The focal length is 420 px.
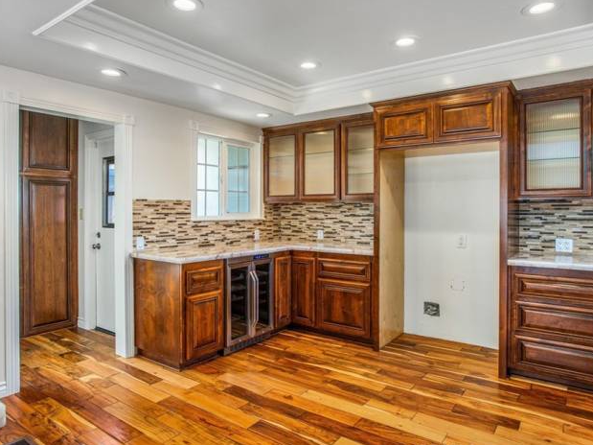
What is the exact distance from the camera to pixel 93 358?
3.63m

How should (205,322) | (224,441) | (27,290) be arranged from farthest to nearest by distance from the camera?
(27,290) → (205,322) → (224,441)

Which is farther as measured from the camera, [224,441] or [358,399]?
[358,399]

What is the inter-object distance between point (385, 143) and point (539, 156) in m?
1.22

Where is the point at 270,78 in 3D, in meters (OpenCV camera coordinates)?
(-0.24, -1.31, 3.82)

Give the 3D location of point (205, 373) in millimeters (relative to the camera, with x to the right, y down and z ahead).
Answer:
(-712, 1180, 3282)

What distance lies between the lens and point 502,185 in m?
3.24

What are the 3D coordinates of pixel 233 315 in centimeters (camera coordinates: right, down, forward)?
(-57, 84, 379)

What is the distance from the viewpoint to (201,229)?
14.0ft

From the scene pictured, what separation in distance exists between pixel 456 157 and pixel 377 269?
4.35 ft

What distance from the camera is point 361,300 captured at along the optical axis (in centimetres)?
398

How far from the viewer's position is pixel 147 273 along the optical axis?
355 centimetres

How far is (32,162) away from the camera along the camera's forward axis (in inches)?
167

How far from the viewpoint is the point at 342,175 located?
4.40 meters

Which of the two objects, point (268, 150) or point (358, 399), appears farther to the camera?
point (268, 150)

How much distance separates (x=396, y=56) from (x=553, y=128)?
1350 millimetres

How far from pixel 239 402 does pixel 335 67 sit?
8.93 feet

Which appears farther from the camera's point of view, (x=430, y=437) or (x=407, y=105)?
(x=407, y=105)

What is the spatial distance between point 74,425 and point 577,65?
3.99m

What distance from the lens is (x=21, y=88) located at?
116 inches

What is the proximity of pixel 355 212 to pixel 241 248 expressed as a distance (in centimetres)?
143

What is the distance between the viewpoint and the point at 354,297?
4.02 meters

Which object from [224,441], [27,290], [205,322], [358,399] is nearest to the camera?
[224,441]
